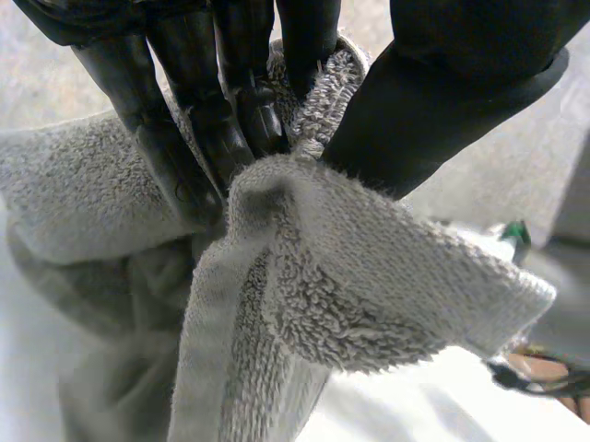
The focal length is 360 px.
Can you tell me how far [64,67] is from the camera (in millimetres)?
611

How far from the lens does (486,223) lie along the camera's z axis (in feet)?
4.116

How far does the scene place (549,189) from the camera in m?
1.251

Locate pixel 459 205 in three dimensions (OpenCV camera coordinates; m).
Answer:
(0.534, -0.060, 1.177)

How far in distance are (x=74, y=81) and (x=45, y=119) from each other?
8.4 cm

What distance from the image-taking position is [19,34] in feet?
1.872

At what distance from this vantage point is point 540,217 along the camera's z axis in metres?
1.318

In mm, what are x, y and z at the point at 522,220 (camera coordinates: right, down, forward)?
(817, -13, 1296)

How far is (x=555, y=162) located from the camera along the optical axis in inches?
47.00

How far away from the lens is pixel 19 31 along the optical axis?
569 millimetres

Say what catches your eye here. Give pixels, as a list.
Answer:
- towel (350, 286)

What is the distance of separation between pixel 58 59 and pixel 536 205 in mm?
1443

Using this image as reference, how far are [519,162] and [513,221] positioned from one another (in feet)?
0.792

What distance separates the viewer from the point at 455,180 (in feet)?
3.670

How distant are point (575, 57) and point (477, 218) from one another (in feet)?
1.729
